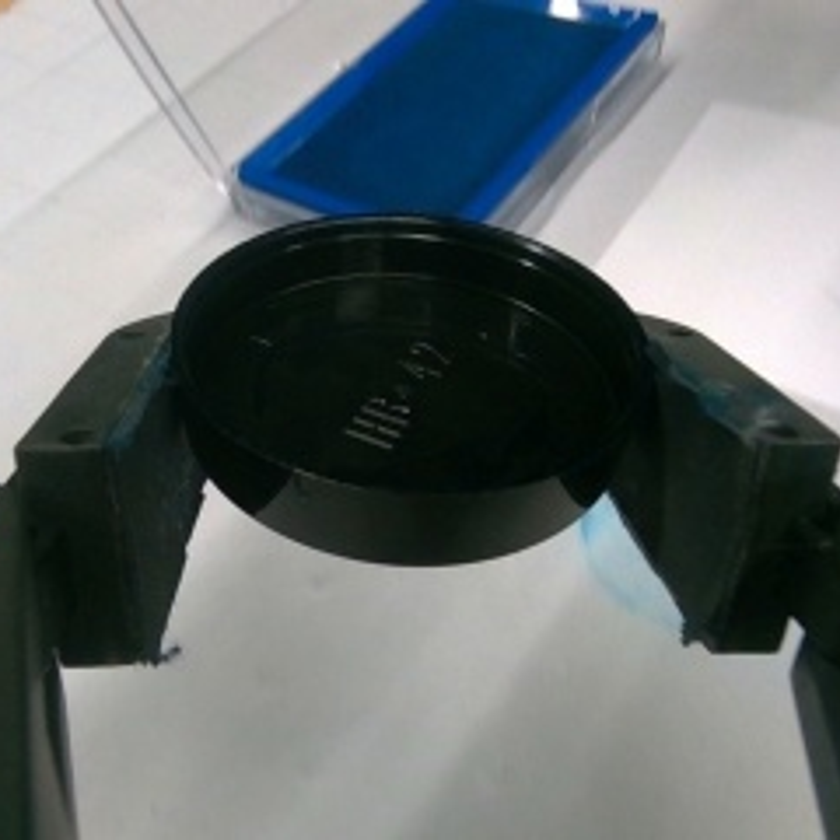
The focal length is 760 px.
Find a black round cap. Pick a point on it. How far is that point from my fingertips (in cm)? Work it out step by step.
Where the fingertips would meet: at (394, 387), depth ~ 10.8 cm
Black round cap: at (414, 372), depth ~ 9.9 cm
Forward = object depth - fingertip depth = 9.9 - 10.8 = -0.9 cm
Right of the fingertips ~ 0.2 cm
Down from the fingertips ~ -0.2 cm
Straight-line distance = sqrt(forward**2 + right**2 + down**2) = sqrt((-0.9)**2 + 0.2**2 + (-0.2)**2) = 0.9 cm
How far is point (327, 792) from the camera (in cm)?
14.9
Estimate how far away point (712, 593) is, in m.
0.08
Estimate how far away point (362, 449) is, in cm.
9.5
